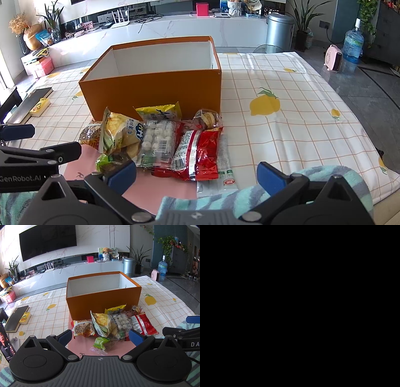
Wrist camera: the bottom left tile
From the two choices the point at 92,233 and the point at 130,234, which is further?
the point at 130,234

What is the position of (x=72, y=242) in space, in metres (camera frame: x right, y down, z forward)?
(-0.534, -1.248, 1.379)

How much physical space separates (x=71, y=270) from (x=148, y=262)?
202.9 cm

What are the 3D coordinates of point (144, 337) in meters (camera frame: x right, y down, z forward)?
(0.052, 0.034, 0.099)

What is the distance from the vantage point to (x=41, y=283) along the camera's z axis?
1.563 m

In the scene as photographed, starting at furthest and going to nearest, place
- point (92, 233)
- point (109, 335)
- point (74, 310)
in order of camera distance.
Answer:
point (92, 233) > point (74, 310) > point (109, 335)

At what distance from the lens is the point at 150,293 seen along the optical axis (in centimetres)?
52.5

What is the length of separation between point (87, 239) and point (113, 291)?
1792 millimetres

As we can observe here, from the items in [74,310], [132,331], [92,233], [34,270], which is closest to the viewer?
[132,331]

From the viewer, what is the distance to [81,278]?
0.476m

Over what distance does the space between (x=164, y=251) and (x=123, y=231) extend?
1.426m

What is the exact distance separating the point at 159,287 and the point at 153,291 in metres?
0.103

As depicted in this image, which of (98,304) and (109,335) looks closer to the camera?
(109,335)

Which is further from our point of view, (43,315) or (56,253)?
(56,253)

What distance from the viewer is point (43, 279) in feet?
4.996

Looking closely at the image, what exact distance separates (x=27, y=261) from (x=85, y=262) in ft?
4.428

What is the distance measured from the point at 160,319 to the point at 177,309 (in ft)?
0.620

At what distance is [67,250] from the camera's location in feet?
5.024

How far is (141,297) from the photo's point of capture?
49.0cm

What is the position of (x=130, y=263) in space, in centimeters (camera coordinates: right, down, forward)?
(56.5, -85.2, 155.9)

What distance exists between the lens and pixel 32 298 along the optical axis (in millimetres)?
551

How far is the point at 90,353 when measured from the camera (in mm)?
265

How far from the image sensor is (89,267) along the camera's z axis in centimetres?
167.3
